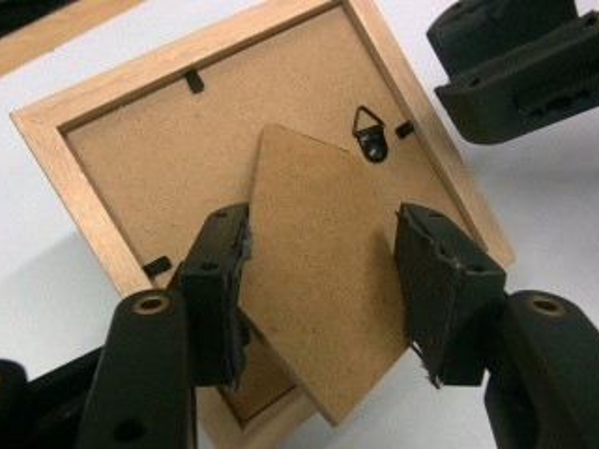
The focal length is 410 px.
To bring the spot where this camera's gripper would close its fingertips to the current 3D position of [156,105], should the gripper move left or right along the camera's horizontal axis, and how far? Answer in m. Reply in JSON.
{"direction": "left", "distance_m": 0.047}

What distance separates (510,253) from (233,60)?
0.381ft

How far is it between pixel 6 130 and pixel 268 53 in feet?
0.683

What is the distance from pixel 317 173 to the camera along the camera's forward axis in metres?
0.111

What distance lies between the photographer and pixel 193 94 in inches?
4.66

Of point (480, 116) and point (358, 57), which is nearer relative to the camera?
point (480, 116)

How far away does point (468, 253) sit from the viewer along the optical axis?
69 mm

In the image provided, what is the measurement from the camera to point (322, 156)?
119 mm

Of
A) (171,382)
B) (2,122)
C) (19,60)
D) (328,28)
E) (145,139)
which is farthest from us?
(19,60)

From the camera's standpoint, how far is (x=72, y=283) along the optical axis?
0.181 meters

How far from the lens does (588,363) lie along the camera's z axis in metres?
0.053

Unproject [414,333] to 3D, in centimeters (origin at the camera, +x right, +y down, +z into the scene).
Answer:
(2.3, 2.2, 8.2)

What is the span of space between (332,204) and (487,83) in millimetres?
54

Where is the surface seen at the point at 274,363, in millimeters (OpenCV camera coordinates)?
(-8, 43, 124)

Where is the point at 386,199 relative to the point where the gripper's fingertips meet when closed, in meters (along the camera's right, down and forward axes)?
(0.023, -0.016, 0.023)

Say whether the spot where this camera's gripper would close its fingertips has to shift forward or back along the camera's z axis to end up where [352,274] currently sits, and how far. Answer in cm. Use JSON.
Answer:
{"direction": "back", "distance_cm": 2.3}

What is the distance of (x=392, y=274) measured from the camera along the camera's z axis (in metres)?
0.093

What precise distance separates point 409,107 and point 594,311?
10.7cm

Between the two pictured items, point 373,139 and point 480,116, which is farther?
point 373,139

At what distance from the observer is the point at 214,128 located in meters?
0.119

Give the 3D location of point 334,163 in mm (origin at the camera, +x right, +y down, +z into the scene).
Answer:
(10, -18, 118)

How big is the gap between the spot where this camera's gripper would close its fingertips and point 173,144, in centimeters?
5.2

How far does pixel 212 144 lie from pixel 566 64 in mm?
97

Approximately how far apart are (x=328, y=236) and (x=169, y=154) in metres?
0.052

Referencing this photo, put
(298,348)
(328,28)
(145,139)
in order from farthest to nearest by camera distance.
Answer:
1. (328,28)
2. (145,139)
3. (298,348)

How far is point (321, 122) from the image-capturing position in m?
0.137
